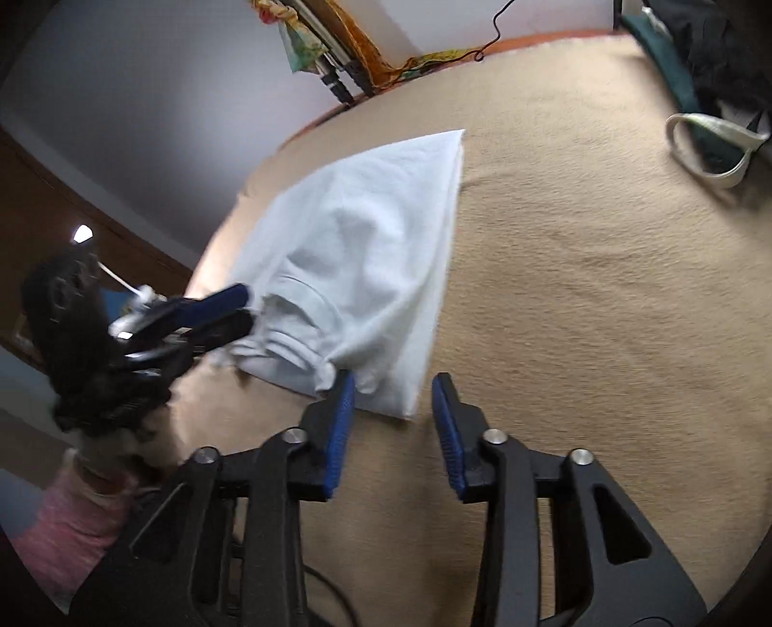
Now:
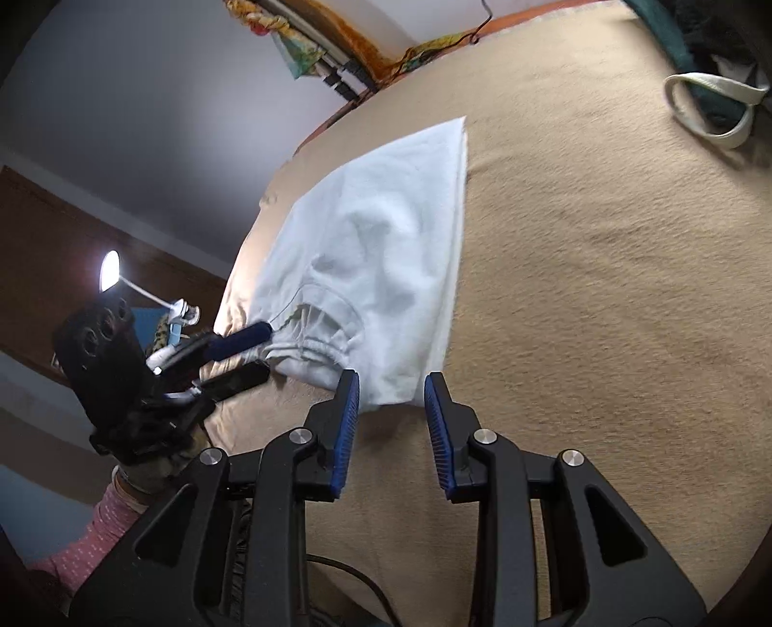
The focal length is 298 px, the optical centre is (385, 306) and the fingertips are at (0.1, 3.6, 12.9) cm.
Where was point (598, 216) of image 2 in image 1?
[591, 240]
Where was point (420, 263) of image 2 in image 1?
[405, 268]
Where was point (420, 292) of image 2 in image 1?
[402, 297]
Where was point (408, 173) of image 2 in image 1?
[400, 178]
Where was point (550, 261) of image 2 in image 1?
[541, 280]
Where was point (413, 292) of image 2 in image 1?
[396, 297]
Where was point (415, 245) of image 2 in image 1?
[401, 250]
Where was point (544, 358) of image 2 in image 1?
[530, 375]
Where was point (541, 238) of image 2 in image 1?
[533, 257]
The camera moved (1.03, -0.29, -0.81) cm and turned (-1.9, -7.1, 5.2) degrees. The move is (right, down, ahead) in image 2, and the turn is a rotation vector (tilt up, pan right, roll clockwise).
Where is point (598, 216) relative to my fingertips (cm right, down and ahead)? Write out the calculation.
Match in image 1: (591, 240)
Lens distortion: too large to triangulate
Estimated depth ≈ 12.1 cm
Right of the camera ≈ 11.1 cm
Down from the camera ≈ -4.7 cm
From the fingertips = (right, down, depth) − fingertips = (11.1, -4.7, 12.1) − (0.1, 3.6, 12.9) = (11.0, -8.3, -0.8) cm
Between the fingers? no
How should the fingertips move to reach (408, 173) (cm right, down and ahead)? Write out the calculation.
Match in image 1: (400, 178)
Lens distortion: too large to triangulate
Estimated depth ≈ 20.9 cm
Right of the camera ≈ 1.8 cm
Down from the camera ≈ -10.0 cm
From the fingertips = (right, down, depth) − fingertips = (1.8, -10.0, 20.9) − (0.1, 3.6, 12.9) = (1.7, -13.6, 8.0) cm
Between the fingers? no
